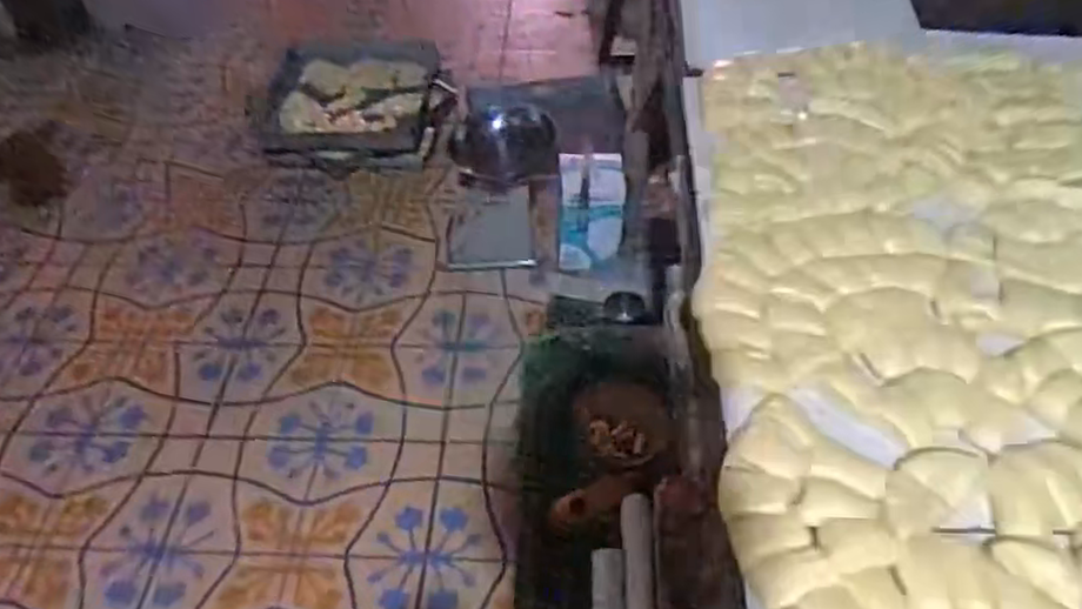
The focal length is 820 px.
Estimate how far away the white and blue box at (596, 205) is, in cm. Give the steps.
Opposite edges: (591, 154), (591, 268)
Physical size ~ 22.5 cm
Size in pixels = 268 - 154 = 114 px
Depth = focal length * physical size / size in pixels = 820 * 22.5 / 114 = 161.8 cm
